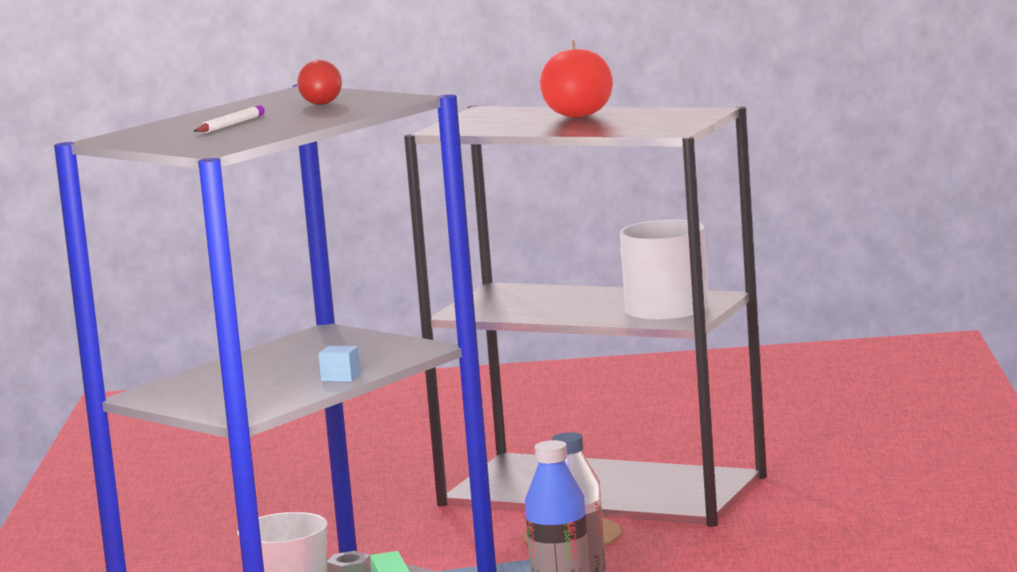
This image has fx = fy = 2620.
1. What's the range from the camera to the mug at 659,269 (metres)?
The mug at 659,269 sits 2.74 m from the camera.
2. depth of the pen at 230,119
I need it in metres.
The pen at 230,119 sits 2.41 m from the camera.
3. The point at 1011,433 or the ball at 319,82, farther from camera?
As for the point at 1011,433 and the ball at 319,82, the farther away is the point at 1011,433.
